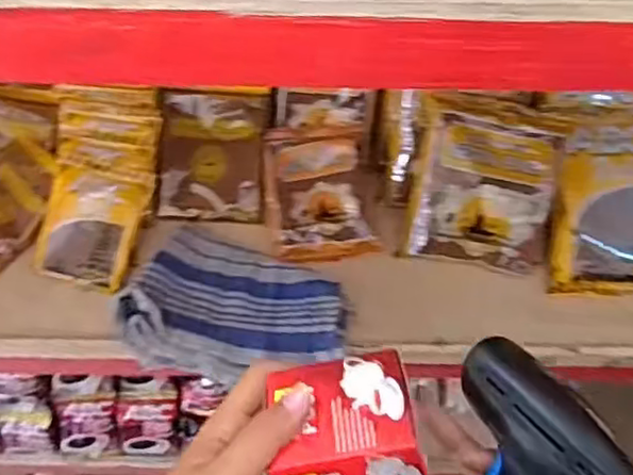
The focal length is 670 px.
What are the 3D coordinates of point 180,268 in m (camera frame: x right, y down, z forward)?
(-0.133, 0.028, 0.649)

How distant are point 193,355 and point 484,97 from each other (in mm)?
364

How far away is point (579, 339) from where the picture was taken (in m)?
0.664

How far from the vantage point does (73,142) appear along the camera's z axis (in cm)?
64.5

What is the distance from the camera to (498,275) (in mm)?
676

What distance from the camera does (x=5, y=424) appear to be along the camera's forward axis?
865 mm

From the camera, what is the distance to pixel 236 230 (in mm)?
683

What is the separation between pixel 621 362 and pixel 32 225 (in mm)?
565

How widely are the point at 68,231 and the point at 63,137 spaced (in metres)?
0.097

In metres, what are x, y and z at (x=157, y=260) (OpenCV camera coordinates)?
(-0.155, 0.020, 0.648)

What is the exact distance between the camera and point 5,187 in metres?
0.654

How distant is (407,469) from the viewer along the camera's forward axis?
1.109ft

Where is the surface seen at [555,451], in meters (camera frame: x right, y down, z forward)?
(0.108, 0.095, 0.342)

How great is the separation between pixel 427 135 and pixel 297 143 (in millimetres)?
135

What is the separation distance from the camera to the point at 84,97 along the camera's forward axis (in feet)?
2.106

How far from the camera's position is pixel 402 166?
699 millimetres
